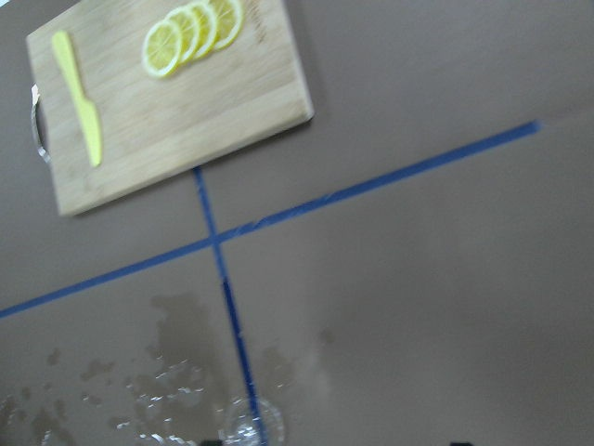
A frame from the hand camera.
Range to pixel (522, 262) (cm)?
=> about 36.3 cm
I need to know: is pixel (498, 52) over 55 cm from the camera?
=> no
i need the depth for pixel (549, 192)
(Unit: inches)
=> about 14.0 in
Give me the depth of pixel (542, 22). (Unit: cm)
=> about 36.0 cm
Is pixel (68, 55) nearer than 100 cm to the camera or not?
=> yes
